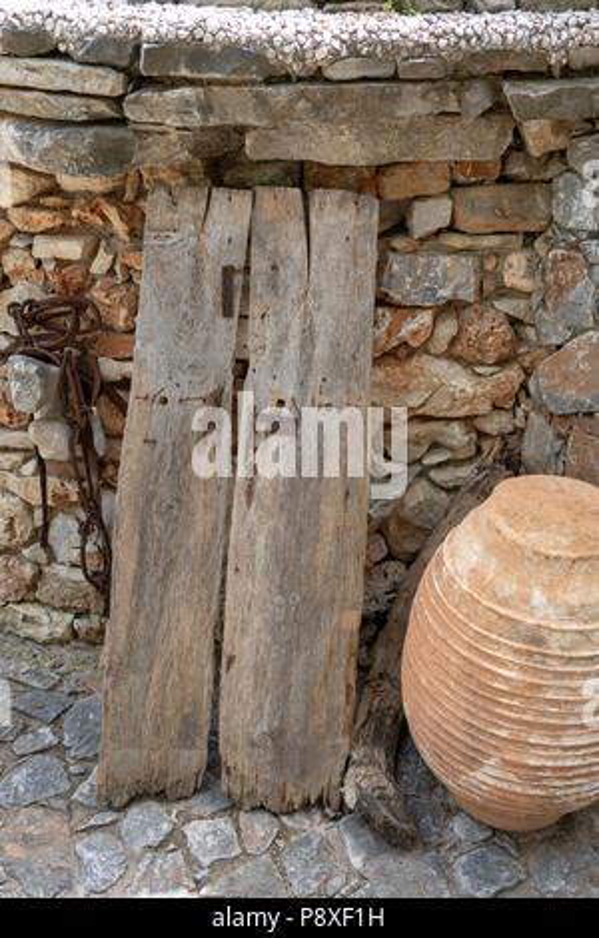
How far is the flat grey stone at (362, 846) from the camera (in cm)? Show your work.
Edge pixels: (339, 822), (381, 861)
Actual size ≈ 15.0 cm
Size in pixels = √((381 − 339)² + (861 − 822)²) = 57 px
Focal length ≈ 920 px
Depth = focal length × actual size ÷ size in pixels = 920 × 15.0 ÷ 57 = 242.1 cm
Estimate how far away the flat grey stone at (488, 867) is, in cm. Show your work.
Edge pixels: (452, 870), (524, 870)
Actual size ≈ 18.2 cm
Size in pixels = 524 − 452 = 72 px
Depth = focal length × actual size ÷ size in pixels = 920 × 18.2 ÷ 72 = 232.6 cm
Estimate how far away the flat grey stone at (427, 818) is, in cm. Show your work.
Edge pixels: (425, 799), (425, 844)
Actual size ≈ 12.1 cm
Size in pixels = 844 − 799 = 45 px
Depth = focal length × actual size ÷ size in pixels = 920 × 12.1 ÷ 45 = 247.4 cm
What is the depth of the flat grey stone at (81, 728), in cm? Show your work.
Edge pixels: (83, 699), (81, 760)
Actual size ≈ 18.4 cm
Size in pixels = √((83 − 81)² + (760 − 699)²) = 61 px
Depth = focal length × actual size ÷ size in pixels = 920 × 18.4 ÷ 61 = 277.5 cm
